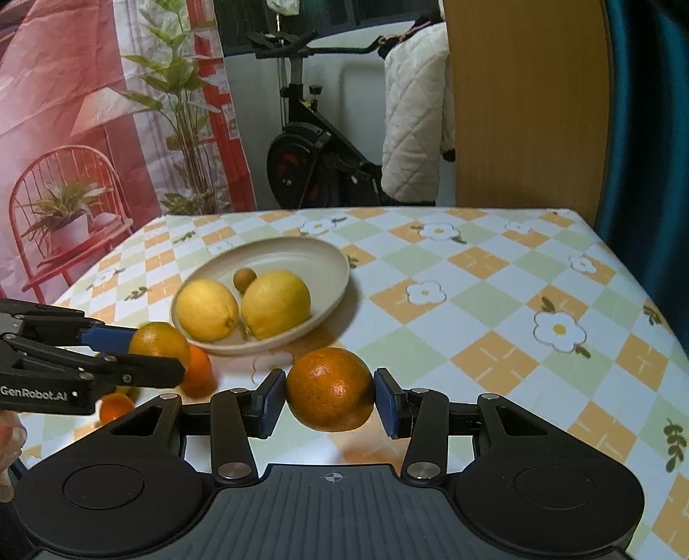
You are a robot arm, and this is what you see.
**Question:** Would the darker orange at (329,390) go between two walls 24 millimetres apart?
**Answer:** No

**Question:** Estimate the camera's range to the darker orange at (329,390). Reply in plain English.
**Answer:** That's 128 millimetres.

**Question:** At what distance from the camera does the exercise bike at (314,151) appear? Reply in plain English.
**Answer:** About 1195 millimetres from the camera.

